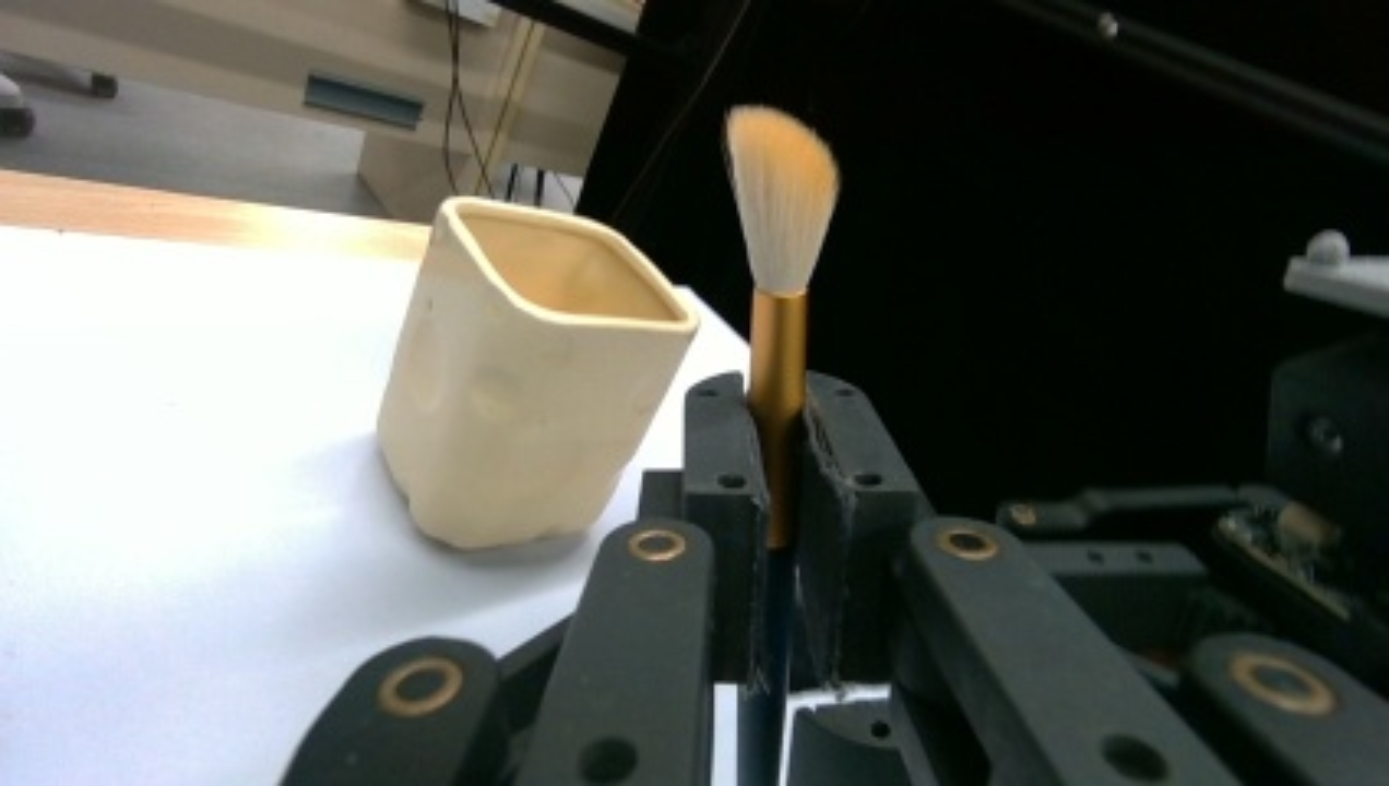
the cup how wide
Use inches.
3.8 inches.
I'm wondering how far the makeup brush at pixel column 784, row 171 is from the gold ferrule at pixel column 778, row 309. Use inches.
0.7 inches.
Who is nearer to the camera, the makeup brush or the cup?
The makeup brush.
